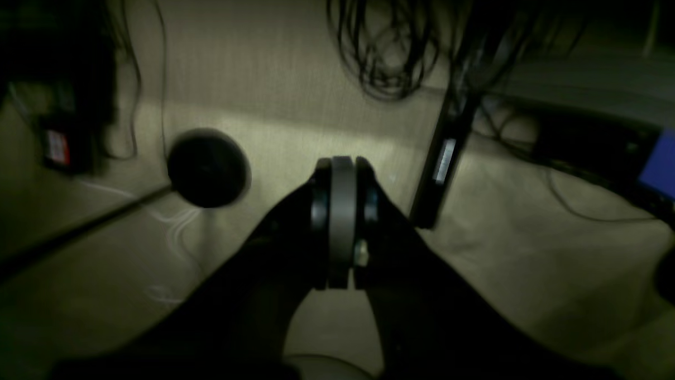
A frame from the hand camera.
<question>I'd like the distance from the camera to point <542, 176>.
A) 15 centimetres
B) 31 centimetres</question>
<answer>B</answer>
<question>Point <136, 50> and point <312, 82>: distance?
A) 30 centimetres
B) 19 centimetres</question>
<answer>B</answer>
<question>hey which is further back, point <530, 287> or point <312, 82>
A) point <312, 82>
B) point <530, 287></question>
<answer>B</answer>
